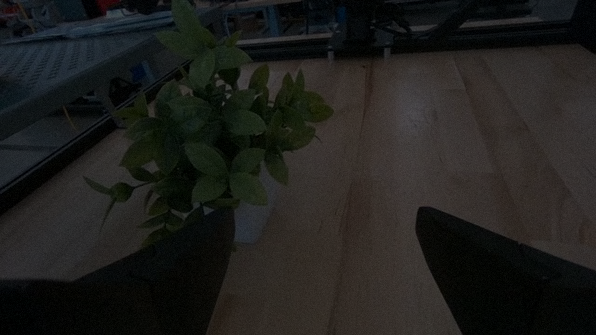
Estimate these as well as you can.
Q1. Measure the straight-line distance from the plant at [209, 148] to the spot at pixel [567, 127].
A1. 14.9 in

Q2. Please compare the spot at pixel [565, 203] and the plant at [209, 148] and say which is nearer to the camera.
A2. the plant at [209, 148]

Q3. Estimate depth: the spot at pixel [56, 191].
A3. 14.3 in

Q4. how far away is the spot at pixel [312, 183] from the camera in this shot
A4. 12.2 in

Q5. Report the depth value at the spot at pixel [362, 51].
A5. 22.6 in

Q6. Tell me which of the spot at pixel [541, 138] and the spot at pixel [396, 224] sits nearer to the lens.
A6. the spot at pixel [396, 224]

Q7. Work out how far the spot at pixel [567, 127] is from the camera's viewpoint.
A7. 12.8 in

